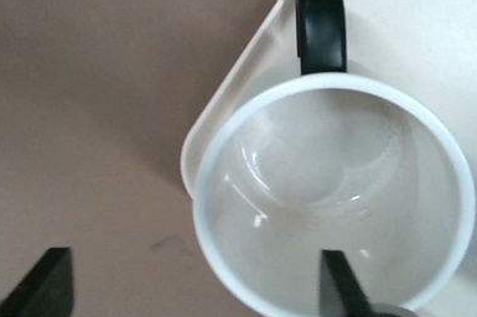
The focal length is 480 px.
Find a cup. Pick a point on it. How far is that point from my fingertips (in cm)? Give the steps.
Where the fingertips would meet: pixel (195, 280), depth ≈ 16.4 cm
Cup: pixel (327, 159), depth ≈ 24.5 cm
Ahead = object depth − fingertip depth = 24.5 − 16.4 = 8.1 cm
Right of the fingertips ≈ 6.2 cm
Down from the fingertips ≈ -3.2 cm
Distance = √(ahead² + right² + down²) = √(8.1² + 6.2² + (-3.2)²) = 10.7 cm
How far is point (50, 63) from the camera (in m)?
0.26
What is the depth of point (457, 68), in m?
0.23
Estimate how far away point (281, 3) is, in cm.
22.5
